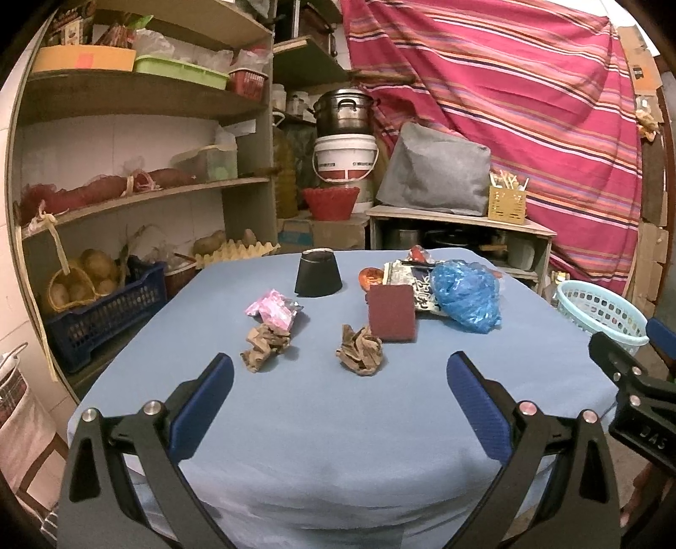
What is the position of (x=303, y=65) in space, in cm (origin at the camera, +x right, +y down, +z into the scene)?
(-16.0, -96.2, 88.2)

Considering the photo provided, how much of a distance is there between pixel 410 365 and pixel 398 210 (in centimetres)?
82.3

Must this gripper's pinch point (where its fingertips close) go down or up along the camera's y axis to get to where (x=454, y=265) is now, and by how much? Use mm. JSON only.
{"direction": "up", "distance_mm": 51}

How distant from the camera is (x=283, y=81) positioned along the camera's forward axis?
1056mm

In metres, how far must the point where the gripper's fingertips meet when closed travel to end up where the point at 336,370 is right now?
0.154

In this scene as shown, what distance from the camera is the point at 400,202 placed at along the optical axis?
3.605ft

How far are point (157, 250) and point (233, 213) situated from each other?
0.440m

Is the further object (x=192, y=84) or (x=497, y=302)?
(x=192, y=84)

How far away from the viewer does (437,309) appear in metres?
0.342

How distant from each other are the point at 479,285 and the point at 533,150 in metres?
1.154

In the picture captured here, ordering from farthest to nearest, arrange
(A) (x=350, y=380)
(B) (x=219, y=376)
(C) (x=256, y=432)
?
(A) (x=350, y=380)
(C) (x=256, y=432)
(B) (x=219, y=376)

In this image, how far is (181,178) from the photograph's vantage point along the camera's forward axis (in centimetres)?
58.1

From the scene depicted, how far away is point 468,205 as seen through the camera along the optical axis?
90.1 cm

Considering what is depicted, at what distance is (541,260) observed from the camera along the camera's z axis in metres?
0.797

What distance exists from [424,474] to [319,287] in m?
0.336

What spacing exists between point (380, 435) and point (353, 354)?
9.3 centimetres

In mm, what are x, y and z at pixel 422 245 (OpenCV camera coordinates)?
(358, -137, 1062)

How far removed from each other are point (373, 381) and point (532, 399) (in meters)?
0.175

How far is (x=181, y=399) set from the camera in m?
0.069

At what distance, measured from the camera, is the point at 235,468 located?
6.07 inches

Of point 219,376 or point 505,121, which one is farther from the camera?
point 505,121

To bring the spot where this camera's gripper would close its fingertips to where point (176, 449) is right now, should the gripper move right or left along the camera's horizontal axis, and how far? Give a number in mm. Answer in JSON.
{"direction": "left", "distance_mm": 49}

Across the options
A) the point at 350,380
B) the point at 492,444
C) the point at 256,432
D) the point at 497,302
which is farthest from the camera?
the point at 497,302

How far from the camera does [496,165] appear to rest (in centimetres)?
100.2

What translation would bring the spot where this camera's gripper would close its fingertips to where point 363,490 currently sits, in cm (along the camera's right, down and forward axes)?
(1.9, 11.9, 1.0)

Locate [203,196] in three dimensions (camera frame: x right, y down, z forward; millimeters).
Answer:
(-533, -320, 898)

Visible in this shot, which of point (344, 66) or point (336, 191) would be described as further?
point (344, 66)
